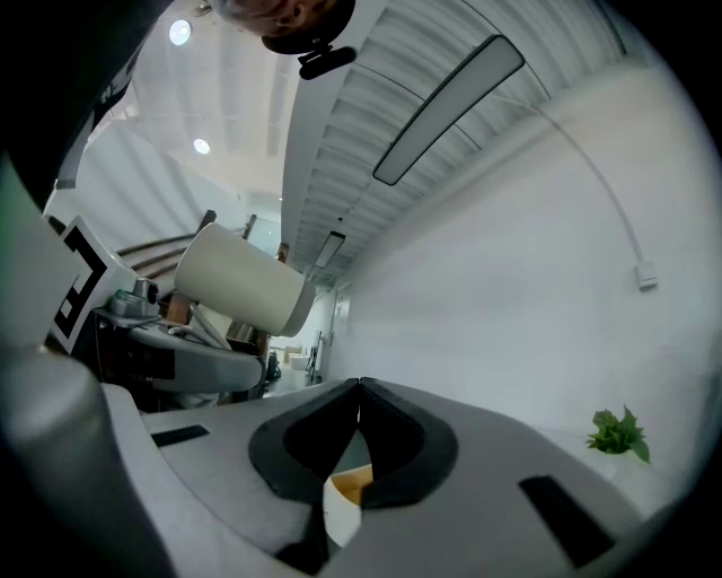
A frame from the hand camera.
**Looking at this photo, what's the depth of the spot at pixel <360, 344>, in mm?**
2382

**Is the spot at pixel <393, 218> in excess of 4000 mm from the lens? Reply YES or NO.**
NO.

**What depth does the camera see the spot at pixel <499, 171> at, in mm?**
914

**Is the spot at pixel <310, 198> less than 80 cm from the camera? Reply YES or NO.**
NO.

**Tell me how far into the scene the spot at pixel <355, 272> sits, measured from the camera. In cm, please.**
339.6

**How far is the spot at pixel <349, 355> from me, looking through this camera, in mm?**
2654

